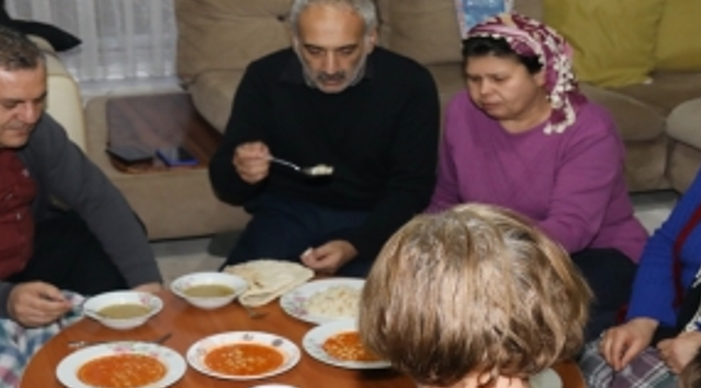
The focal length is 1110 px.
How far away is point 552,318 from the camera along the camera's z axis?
1459 mm

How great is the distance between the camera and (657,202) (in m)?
5.07

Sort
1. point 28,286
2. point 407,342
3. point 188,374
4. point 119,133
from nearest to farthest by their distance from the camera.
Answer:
1. point 407,342
2. point 188,374
3. point 28,286
4. point 119,133

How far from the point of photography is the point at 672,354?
8.88 ft

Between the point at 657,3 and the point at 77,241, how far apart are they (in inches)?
117

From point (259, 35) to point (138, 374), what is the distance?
278 centimetres

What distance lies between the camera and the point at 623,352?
2.85 meters

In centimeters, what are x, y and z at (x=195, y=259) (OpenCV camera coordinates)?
(-61, 26, 435)

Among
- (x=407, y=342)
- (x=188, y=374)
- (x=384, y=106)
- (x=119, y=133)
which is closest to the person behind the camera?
(x=407, y=342)

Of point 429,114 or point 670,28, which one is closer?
point 429,114

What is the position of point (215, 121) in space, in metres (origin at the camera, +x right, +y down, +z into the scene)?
(-0.57, -0.30, 4.68)

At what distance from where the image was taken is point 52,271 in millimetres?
3355

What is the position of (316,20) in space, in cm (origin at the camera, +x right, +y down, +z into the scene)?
(-10, -50, 326)

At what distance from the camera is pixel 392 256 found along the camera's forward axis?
4.94 feet

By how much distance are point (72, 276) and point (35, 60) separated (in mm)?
768

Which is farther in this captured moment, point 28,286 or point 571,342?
point 28,286

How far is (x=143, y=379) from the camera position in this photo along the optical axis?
2370mm

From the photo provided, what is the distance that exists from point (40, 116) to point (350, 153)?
98 centimetres

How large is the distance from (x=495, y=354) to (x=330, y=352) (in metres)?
1.12

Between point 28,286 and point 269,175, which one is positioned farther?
point 269,175

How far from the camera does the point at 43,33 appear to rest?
4643 millimetres

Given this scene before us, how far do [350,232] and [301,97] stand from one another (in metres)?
0.45

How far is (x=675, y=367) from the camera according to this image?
2.70m
